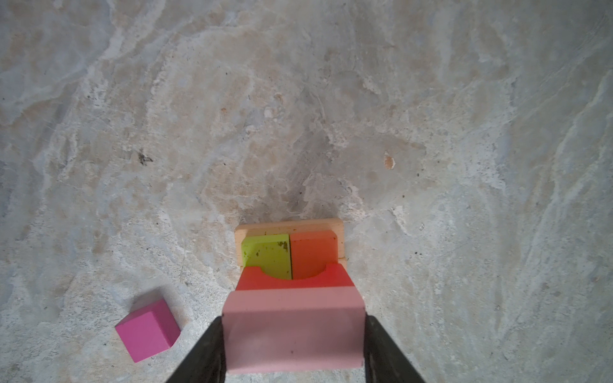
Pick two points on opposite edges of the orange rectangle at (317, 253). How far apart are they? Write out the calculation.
True span ≈ 2.9 cm
Opposite edges: (291, 256), (337, 251)
Apparent span = sqrt((337 - 291)^2 + (256 - 251)^2) = 46 px
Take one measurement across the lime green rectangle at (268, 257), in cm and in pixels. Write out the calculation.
True span ≈ 2.9 cm
Opposite edges: (242, 259), (290, 256)
Apparent span = sqrt((290 - 242)^2 + (259 - 256)^2) = 48 px
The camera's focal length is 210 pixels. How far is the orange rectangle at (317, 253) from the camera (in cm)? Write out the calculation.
Distance = focal length * true span / apparent span = 210 * 2.9 / 46 = 13.2 cm
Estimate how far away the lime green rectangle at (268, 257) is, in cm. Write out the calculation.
Distance = focal length * true span / apparent span = 210 * 2.9 / 48 = 12.7 cm
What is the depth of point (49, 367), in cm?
16.9
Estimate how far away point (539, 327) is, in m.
0.183
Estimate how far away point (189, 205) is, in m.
0.157
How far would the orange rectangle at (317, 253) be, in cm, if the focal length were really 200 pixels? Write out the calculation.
Distance = focal length * true span / apparent span = 200 * 2.9 / 46 = 12.6 cm
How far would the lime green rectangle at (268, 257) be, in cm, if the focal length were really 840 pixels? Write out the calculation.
Distance = focal length * true span / apparent span = 840 * 2.9 / 48 = 50.8 cm
